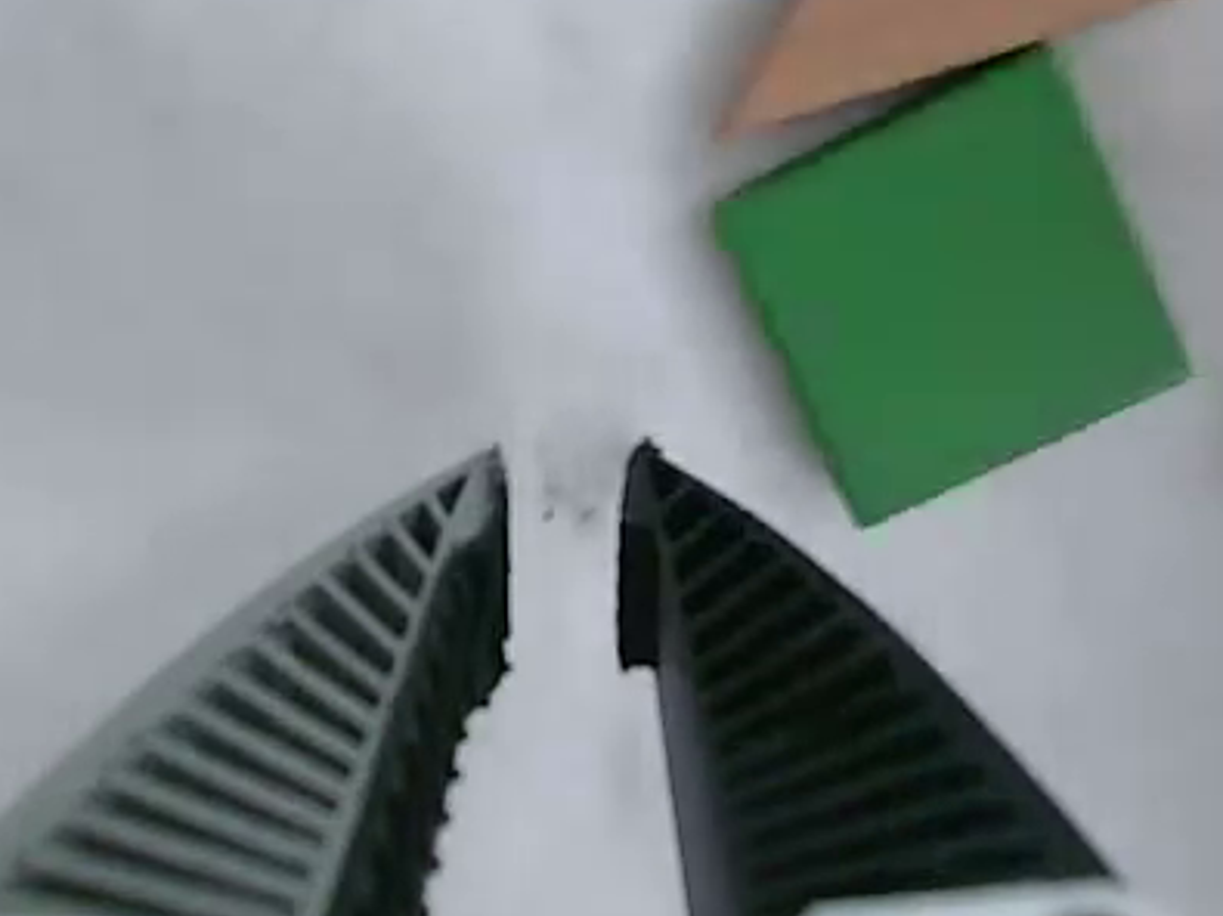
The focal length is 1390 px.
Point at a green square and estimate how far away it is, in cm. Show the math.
Location: (945, 273)
Endpoints: (784, 361), (1119, 206)
Span in the image = sqrt((1119 - 784)^2 + (361 - 206)^2) = 369 px
True span: about 3.3 cm
Depth = focal length * true span / span in the image = 1390 * 3.3 / 369 = 12.4 cm
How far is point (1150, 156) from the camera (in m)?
0.134
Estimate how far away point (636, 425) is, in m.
0.142
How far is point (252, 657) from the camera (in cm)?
9.8
